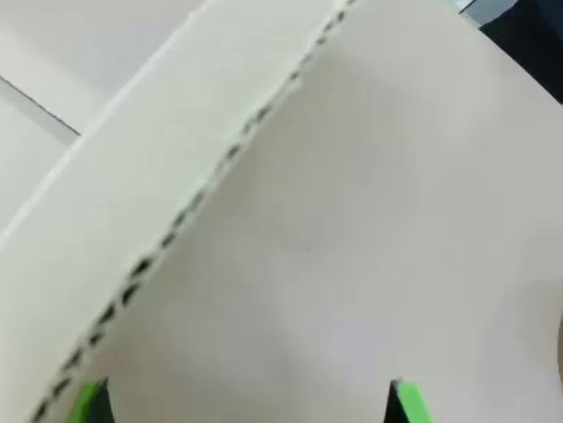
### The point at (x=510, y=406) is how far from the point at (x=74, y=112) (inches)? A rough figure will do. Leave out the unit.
13

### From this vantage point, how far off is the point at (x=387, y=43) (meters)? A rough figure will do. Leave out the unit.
0.33

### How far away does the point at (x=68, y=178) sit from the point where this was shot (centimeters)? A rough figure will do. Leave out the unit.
16

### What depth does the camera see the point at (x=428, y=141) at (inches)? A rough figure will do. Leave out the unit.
12

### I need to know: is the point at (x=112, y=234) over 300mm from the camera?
no

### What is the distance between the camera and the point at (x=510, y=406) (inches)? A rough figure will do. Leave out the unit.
11

